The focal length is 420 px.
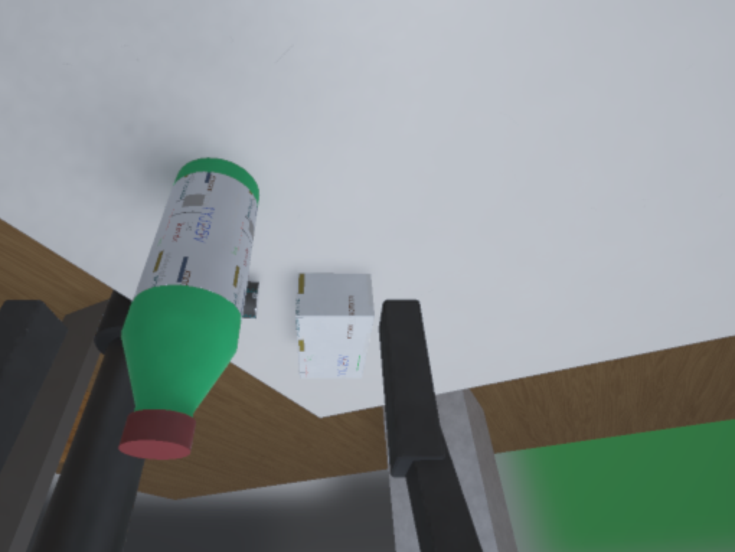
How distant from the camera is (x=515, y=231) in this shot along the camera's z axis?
34.4cm

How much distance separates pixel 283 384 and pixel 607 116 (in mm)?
464

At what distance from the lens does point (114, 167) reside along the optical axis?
26.4 centimetres

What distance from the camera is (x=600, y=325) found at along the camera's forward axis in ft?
1.57

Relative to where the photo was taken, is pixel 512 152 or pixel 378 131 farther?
pixel 512 152

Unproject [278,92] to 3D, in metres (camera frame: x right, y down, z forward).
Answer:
(-0.052, -0.106, 0.232)

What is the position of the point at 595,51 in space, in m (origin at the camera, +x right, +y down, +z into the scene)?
(0.124, -0.123, 0.229)

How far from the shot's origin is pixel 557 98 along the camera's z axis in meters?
0.25

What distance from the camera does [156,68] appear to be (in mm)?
215

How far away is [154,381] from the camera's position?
185 mm

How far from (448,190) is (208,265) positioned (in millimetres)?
177

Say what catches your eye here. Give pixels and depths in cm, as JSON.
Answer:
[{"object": "bottle", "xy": [188, 304], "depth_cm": 19.7}, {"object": "box", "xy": [333, 325], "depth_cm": 35.6}]

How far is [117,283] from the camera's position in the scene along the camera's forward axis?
0.36m

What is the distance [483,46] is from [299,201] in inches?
6.02

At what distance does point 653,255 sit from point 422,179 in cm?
23.5

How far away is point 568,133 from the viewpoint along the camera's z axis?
0.27 metres
